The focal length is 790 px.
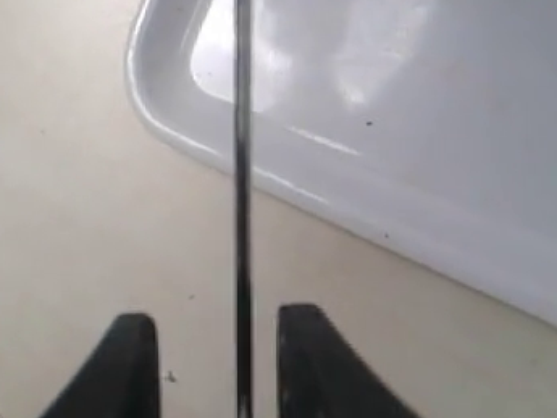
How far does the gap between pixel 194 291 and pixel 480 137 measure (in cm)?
9.7

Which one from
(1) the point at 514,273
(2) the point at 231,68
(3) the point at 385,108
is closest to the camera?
(1) the point at 514,273

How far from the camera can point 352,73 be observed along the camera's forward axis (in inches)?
8.98

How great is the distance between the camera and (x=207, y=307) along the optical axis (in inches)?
9.63

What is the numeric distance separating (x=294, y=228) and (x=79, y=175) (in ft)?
0.282

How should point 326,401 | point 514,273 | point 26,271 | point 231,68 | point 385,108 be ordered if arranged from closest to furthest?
point 326,401
point 514,273
point 385,108
point 231,68
point 26,271

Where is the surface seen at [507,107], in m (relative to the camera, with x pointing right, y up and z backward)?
(0.058, 0.026, -0.207)

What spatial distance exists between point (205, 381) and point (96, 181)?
7.9 cm

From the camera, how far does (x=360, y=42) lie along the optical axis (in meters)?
0.228

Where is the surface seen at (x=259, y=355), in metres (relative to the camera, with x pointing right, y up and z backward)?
(-0.006, -0.043, -0.235)

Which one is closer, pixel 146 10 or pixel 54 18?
pixel 146 10

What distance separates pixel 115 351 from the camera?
0.334 feet

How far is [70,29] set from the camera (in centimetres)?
28.4

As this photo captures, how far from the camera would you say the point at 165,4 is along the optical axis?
0.255 meters

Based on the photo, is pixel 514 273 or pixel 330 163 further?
pixel 330 163

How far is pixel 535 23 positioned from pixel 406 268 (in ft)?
0.233

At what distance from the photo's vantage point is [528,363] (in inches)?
7.94

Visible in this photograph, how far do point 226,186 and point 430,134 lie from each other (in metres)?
0.065

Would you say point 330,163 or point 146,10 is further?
point 146,10

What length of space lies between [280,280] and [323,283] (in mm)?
14

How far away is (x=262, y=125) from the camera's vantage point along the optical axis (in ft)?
0.786

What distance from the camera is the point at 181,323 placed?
0.815 feet

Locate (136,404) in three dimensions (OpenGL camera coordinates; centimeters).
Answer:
(-1.7, -2.3, -9.5)
